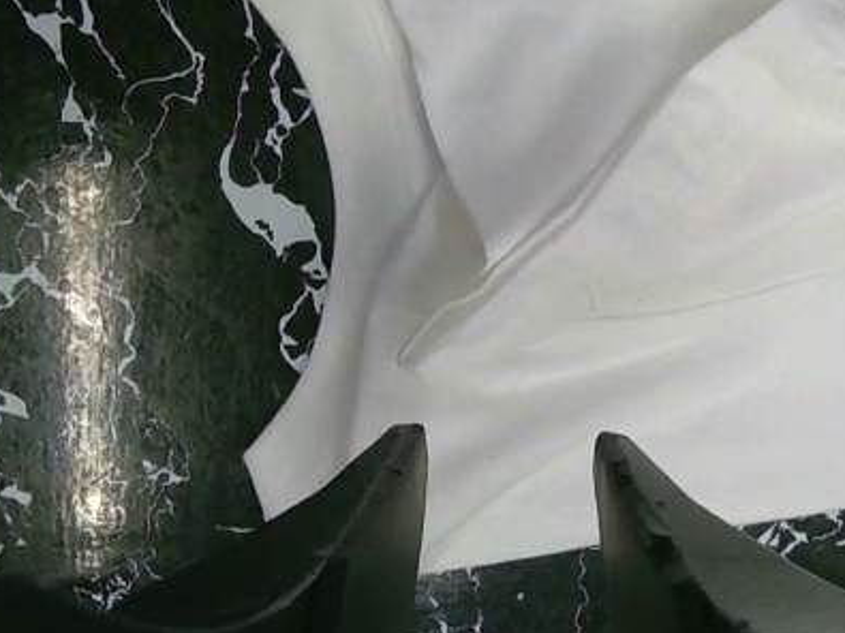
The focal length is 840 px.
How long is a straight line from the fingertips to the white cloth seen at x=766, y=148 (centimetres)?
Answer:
16.0 cm
